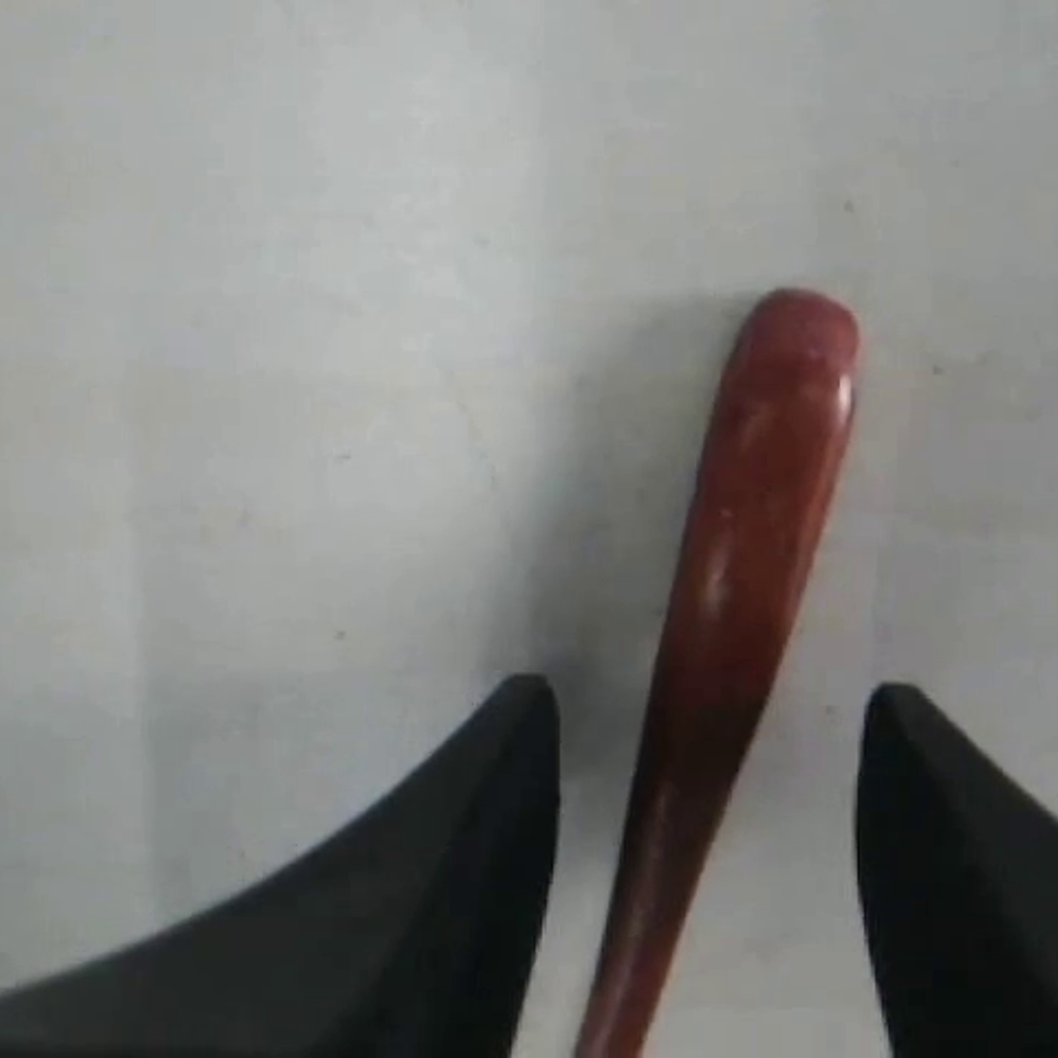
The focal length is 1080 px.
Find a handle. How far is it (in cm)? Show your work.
Position in the image: (781, 424)
Endpoints: (656, 664), (767, 693)
Apparent size = √((767 − 656)² + (693 − 664)²) = 115 px
Actual size ≈ 1.3 cm
Depth = focal length × actual size / apparent size = 1080 × 1.3 / 115 = 12.2 cm
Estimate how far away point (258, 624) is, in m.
0.133
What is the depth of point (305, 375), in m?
0.128
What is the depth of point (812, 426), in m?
0.119
